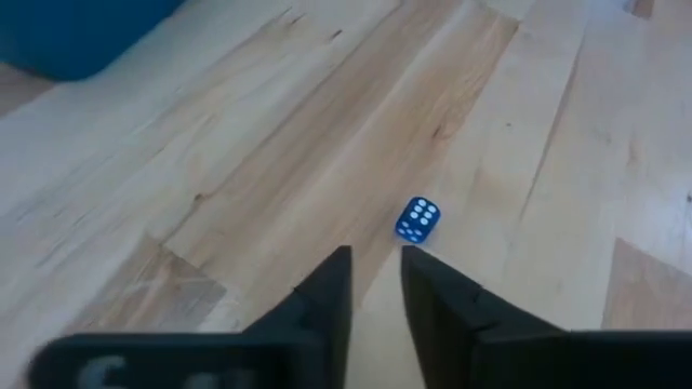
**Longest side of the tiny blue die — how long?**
1.9 centimeters

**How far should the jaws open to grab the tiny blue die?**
1.3 centimeters

